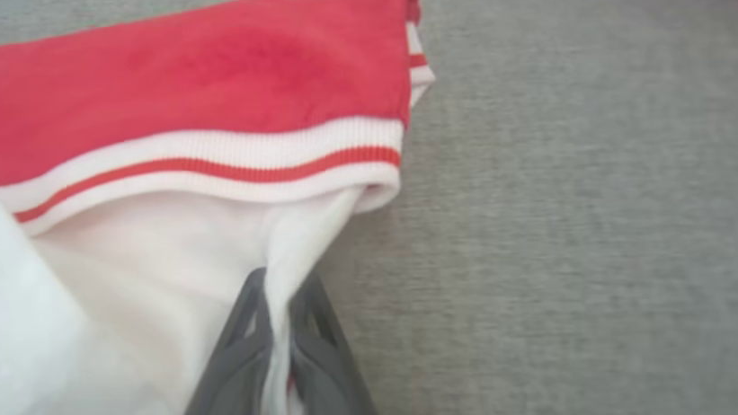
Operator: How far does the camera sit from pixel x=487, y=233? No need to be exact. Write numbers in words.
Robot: eleven centimetres
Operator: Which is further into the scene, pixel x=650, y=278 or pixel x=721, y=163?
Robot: pixel x=721, y=163
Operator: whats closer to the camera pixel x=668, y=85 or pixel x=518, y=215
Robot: pixel x=518, y=215
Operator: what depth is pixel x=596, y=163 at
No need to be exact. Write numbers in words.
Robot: thirteen centimetres
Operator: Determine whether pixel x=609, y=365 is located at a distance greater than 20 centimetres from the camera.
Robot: no
